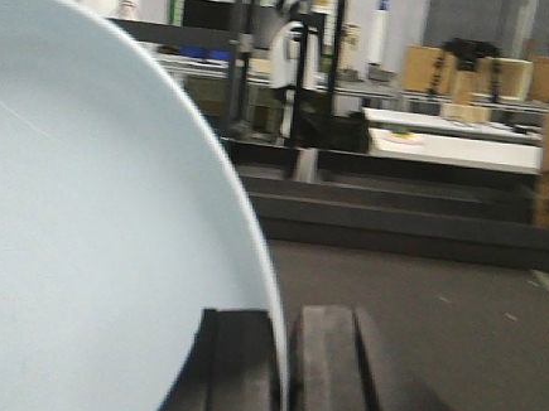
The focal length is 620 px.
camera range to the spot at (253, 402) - 85 mm
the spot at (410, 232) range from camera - 1112 mm
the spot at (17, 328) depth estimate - 162 mm
